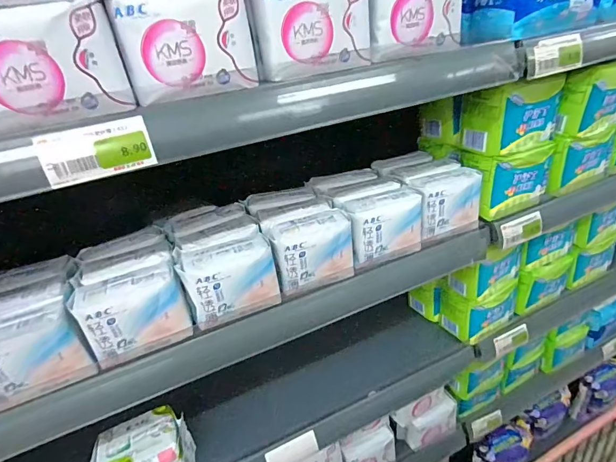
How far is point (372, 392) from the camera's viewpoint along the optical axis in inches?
24.41

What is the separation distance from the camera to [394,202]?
0.477 meters

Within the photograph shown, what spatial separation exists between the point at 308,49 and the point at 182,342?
33.7cm

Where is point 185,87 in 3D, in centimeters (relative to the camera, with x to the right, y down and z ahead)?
(-10.5, -12.2, 32.3)

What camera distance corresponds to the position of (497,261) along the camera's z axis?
0.615 meters

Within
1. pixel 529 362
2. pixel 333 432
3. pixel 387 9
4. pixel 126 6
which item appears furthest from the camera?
pixel 529 362

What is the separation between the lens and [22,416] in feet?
1.269

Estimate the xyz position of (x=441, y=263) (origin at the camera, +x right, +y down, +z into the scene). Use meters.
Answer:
(0.190, 0.047, 0.533)

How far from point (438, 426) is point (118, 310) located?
66.4 centimetres

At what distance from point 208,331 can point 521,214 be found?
0.488 m

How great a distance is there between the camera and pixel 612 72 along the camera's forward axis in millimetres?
509

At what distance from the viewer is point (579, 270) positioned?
742 mm

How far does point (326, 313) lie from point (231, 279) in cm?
14.4

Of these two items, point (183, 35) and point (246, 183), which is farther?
point (246, 183)

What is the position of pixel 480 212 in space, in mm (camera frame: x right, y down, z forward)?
(255, -27, 555)

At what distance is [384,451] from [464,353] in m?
0.249

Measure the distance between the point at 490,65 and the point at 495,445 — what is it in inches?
33.19

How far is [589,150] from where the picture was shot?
22.75 inches

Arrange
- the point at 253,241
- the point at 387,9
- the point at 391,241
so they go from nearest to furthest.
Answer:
1. the point at 387,9
2. the point at 253,241
3. the point at 391,241

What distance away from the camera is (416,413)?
72.3 cm

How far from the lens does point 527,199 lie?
574 mm

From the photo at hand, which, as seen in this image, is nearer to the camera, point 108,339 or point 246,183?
point 108,339

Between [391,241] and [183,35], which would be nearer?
[183,35]
